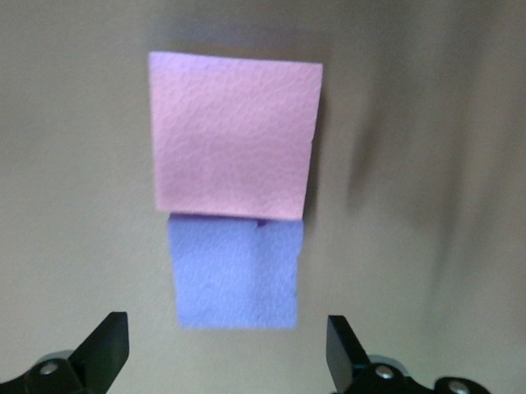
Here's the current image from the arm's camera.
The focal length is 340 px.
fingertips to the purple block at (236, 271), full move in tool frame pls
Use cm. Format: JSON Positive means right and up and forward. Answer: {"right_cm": 0.4, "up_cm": 3.1, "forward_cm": 0.0}
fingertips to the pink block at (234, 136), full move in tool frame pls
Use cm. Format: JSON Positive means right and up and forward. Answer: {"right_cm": 0.5, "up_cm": 9.1, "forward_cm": -3.2}
